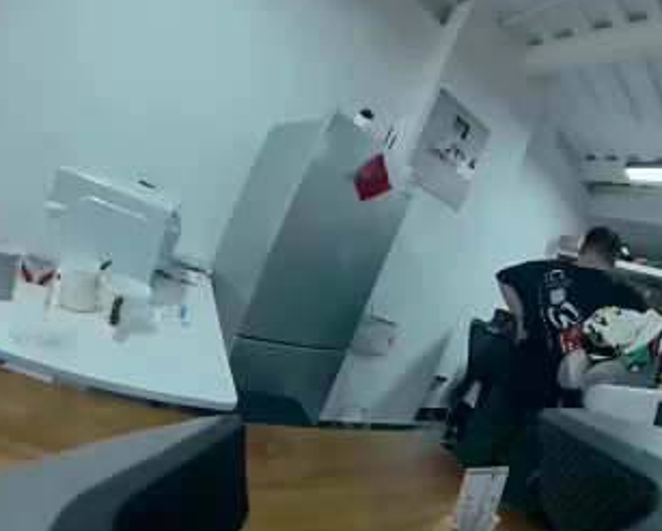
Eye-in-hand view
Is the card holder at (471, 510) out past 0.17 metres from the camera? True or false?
true

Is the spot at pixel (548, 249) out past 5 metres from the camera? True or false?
false

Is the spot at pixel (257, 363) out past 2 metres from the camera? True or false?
false

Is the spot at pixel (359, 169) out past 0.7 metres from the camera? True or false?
true

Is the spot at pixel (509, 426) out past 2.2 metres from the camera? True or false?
false

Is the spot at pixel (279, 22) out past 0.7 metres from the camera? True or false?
true

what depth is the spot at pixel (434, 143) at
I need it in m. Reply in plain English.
Looking through the camera, the spot at pixel (434, 143) is about 1.8 metres away.

